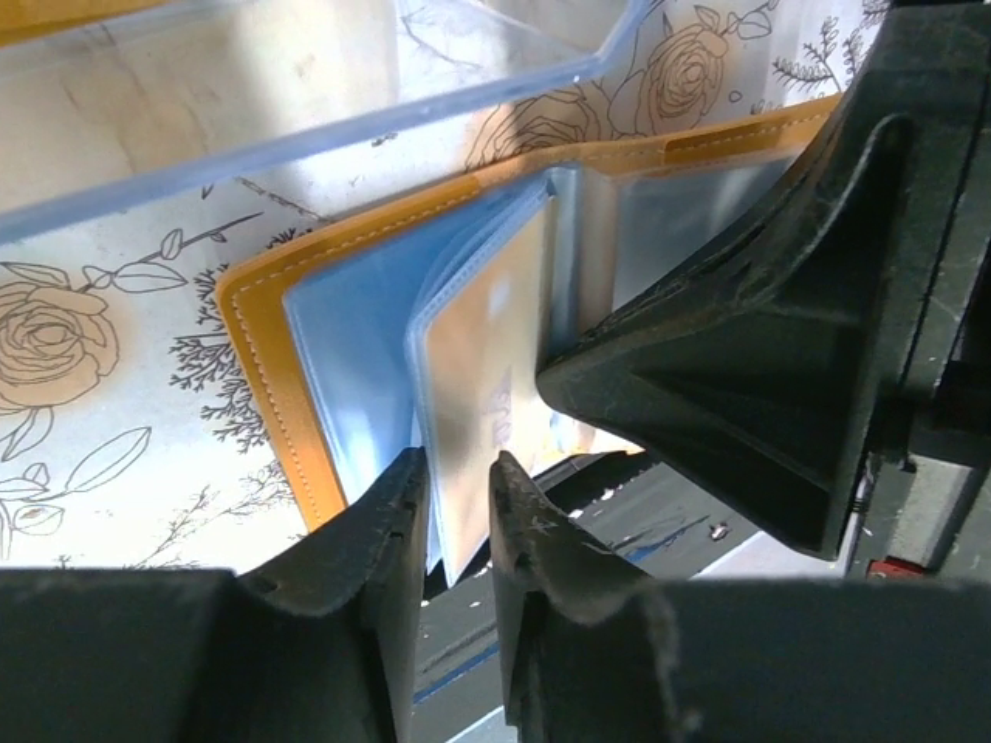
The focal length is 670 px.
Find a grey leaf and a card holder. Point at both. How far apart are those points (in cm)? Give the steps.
Grey leaf: at (118, 452), depth ~ 13.6 cm
Card holder: at (610, 171), depth ~ 14.3 cm
Gap in the image plane ~ 11.9 cm
Depth gap = 14.3 - 13.6 = 0.7 cm
Distance = sqrt(gap in the image plane**2 + depth gap**2) = sqrt(11.9**2 + 0.7**2) = 11.9 cm
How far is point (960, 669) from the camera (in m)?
0.03
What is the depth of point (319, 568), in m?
0.08
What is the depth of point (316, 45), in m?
0.11
